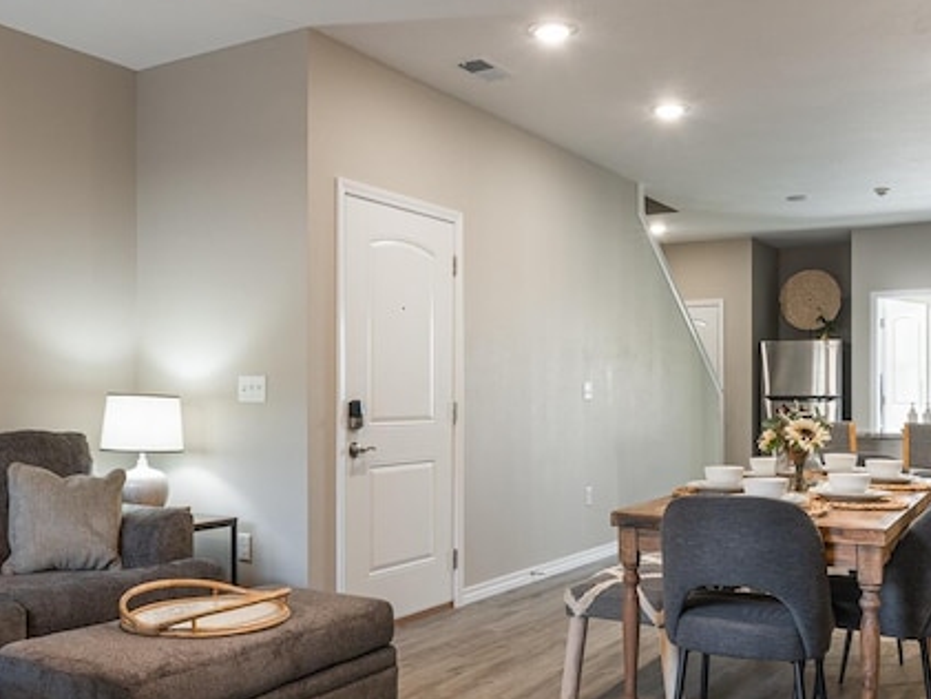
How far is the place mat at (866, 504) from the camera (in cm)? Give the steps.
Edge pixels: (813, 502), (907, 505)
Actual size ~ 30.8 cm
Size in pixels = sqrt((907 - 813)**2 + (505 - 502)**2) = 94 px
Focal length ~ 990 px
Depth = focal length * actual size / size in pixels = 990 * 30.8 / 94 = 324.4 cm
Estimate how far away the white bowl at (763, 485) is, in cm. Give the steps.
Edge pixels: (742, 486), (788, 487)
Actual size ~ 14.9 cm
Size in pixels = sqrt((788 - 742)**2 + (487 - 486)**2) = 46 px
Depth = focal length * actual size / size in pixels = 990 * 14.9 / 46 = 320.7 cm
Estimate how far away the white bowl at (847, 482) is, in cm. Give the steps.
Edge pixels: (825, 483), (870, 483)
Actual size ~ 15.6 cm
Size in pixels = 870 - 825 = 45 px
Depth = focal length * actual size / size in pixels = 990 * 15.6 / 45 = 343.2 cm
